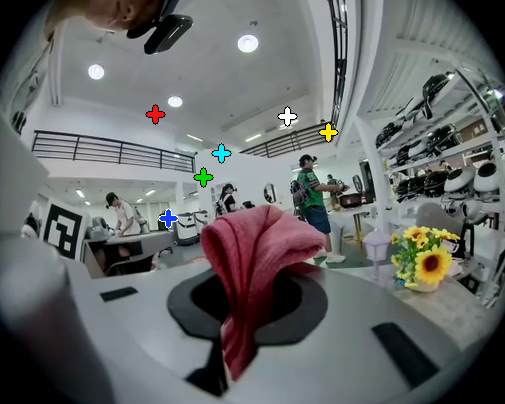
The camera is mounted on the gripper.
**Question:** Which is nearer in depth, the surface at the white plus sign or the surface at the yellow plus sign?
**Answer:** surface at the yellow plus sign

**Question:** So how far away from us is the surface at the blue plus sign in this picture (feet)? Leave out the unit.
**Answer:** 10.2

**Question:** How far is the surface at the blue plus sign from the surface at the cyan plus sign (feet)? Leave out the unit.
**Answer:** 8.7

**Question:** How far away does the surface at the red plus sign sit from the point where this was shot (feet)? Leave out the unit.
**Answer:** 10.5

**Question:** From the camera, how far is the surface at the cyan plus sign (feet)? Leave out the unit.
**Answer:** 12.8

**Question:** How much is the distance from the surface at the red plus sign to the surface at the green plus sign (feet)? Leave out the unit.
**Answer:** 10.3

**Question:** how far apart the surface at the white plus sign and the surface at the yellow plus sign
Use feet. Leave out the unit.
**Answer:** 7.2

